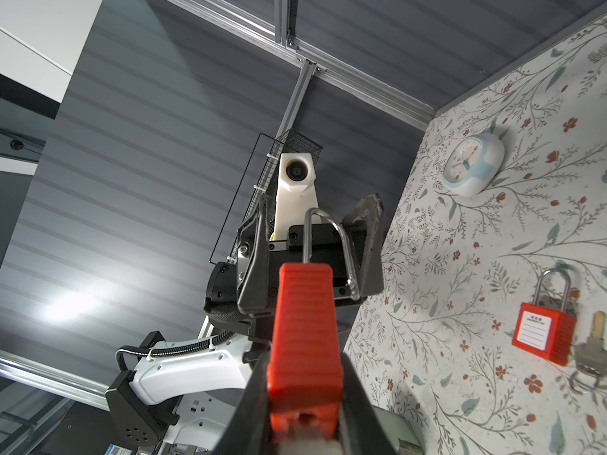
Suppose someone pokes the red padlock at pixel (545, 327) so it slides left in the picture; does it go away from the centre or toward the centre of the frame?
toward the centre

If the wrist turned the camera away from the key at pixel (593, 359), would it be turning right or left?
left

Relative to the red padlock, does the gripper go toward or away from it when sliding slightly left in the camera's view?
away from

